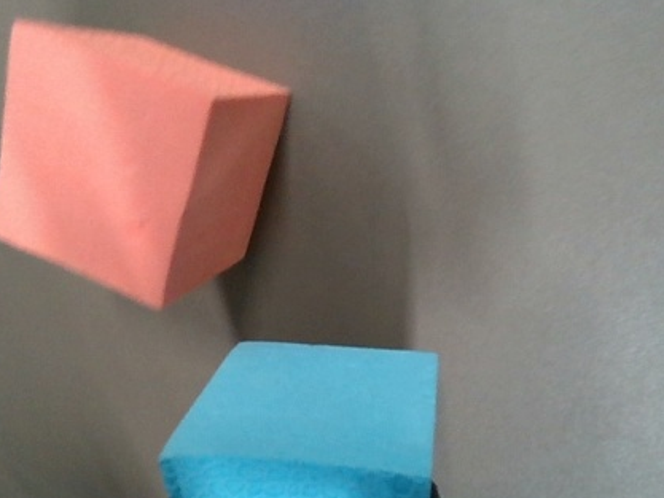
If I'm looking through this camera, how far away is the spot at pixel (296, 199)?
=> 22.0 cm
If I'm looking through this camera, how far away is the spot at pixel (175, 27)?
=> 21.8 cm
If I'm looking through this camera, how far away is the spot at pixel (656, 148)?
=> 18.5 cm
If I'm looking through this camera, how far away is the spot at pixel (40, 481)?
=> 28.5 cm
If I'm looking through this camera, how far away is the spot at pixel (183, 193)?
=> 16.5 cm
